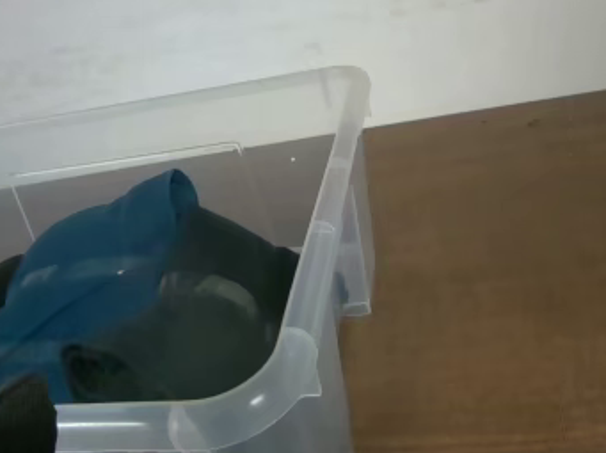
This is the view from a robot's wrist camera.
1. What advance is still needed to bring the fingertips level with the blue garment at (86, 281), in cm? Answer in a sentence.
Along the gripper's pointing direction, the blue garment at (86, 281) lies ahead of the fingertips by 20.9 cm.
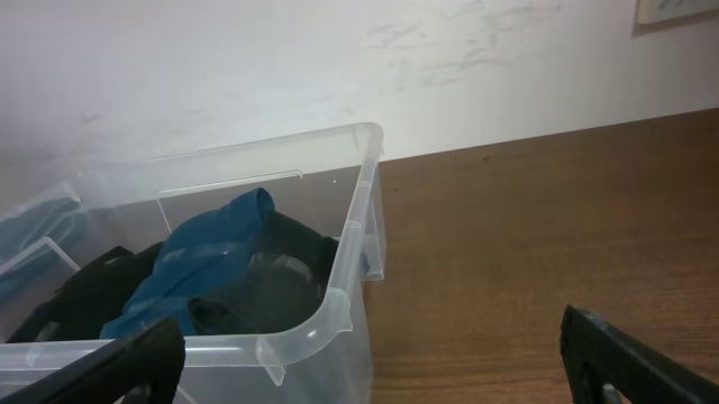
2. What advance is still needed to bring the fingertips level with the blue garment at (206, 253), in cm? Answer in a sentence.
Along the gripper's pointing direction, the blue garment at (206, 253) lies ahead of the fingertips by 21.5 cm.
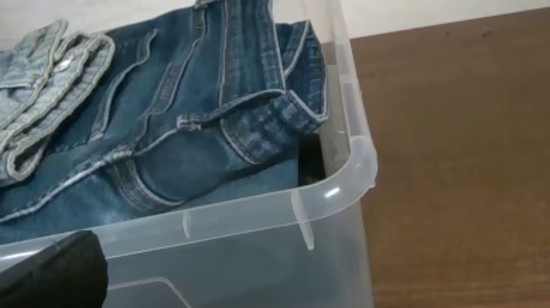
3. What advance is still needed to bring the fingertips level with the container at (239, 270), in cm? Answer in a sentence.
Along the gripper's pointing direction, the container at (239, 270) lies ahead of the fingertips by 9.3 cm.
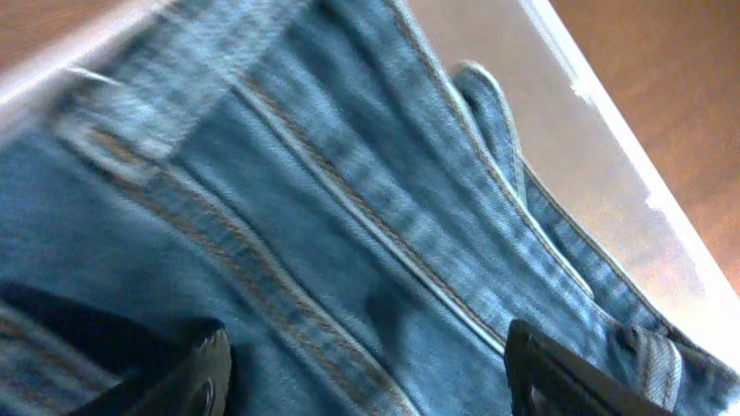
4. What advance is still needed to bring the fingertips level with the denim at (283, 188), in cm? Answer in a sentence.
Along the gripper's pointing direction, the denim at (283, 188) lies ahead of the fingertips by 11.8 cm.
